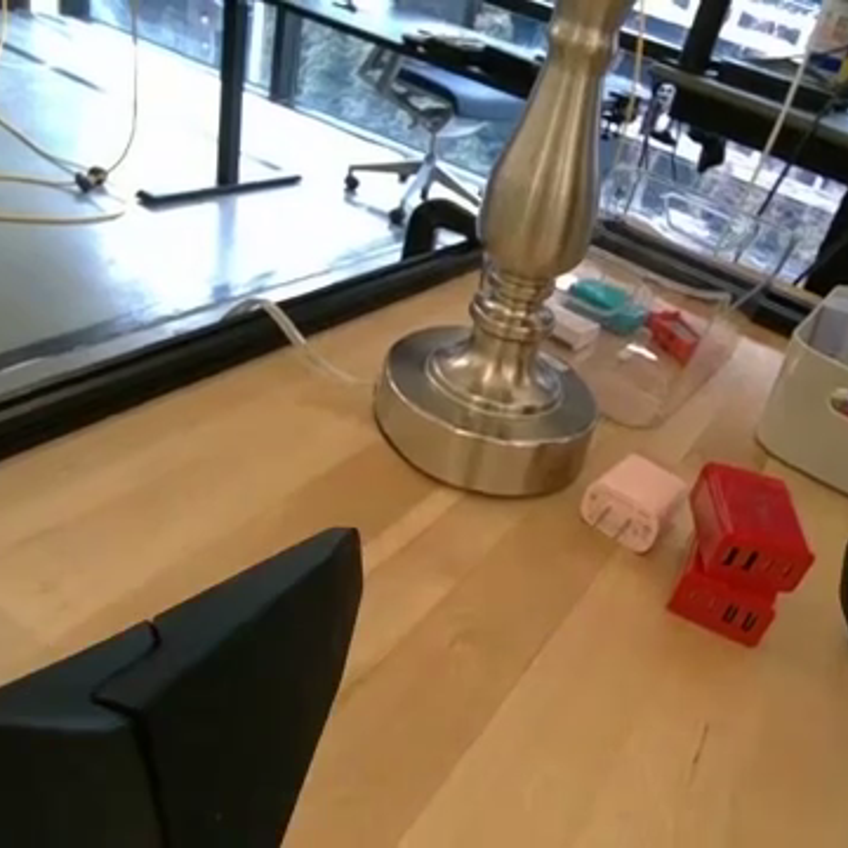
Edge to edge, the pink charger @ <632, 495> spans 0.042 m.
The actual distance between the red block @ <759, 557> and the pink charger @ <632, 495> is close to 0.076 m.
The camera is separated from the red block @ <759, 557> by 0.343 m.
